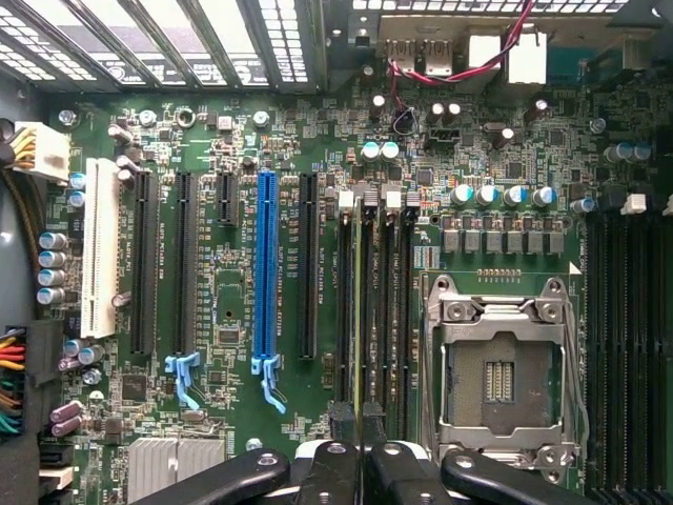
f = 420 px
Question: Depth reading at the surface at column 138, row 159?
Answer: 0.211m.

Question: What's the camera's distance to the surface at column 598, row 146?
Answer: 0.212m.

Question: From the camera, how far is the surface at column 144, row 158?
Answer: 0.213m.

Question: In this picture, how far from the camera is the surface at column 190, row 276?
Answer: 0.208m.

Question: Estimate, in the real 3D scene, the distance from the surface at column 144, row 158 to the surface at column 337, row 241.
Answer: 0.109m.

Question: Estimate the camera's range to the surface at column 415, row 184.
Answer: 0.212m.

Question: Say the depth of the surface at column 181, row 324.
Answer: 0.205m.

Question: Depth reading at the surface at column 337, row 241?
Answer: 0.211m.

